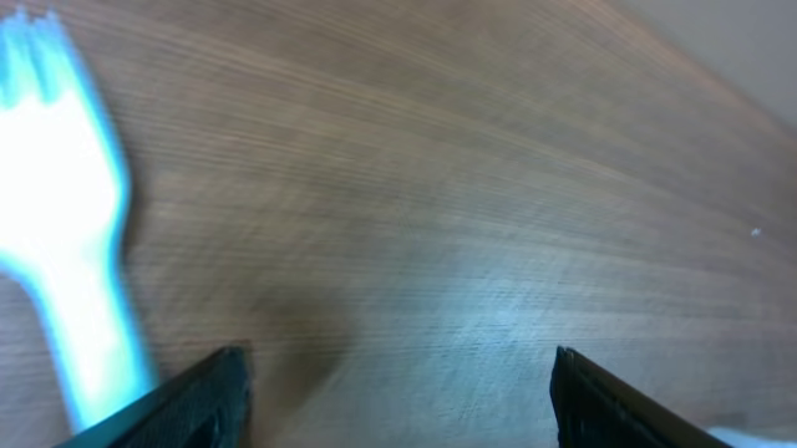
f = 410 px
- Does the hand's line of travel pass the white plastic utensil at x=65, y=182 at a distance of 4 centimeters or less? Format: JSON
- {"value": false}
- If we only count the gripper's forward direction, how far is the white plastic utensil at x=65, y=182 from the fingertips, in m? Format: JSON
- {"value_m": 0.013}
